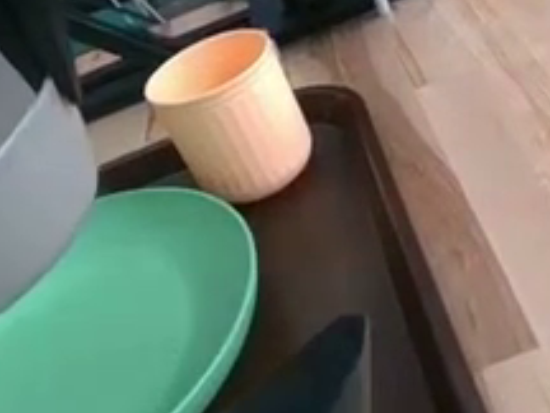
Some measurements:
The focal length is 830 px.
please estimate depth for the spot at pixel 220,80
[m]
It's 0.576 m away.

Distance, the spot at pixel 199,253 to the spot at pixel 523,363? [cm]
approx 21.4 cm

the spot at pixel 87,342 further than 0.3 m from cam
yes

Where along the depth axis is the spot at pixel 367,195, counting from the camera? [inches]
I'd estimate 20.1 in.

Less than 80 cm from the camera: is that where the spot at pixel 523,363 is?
yes

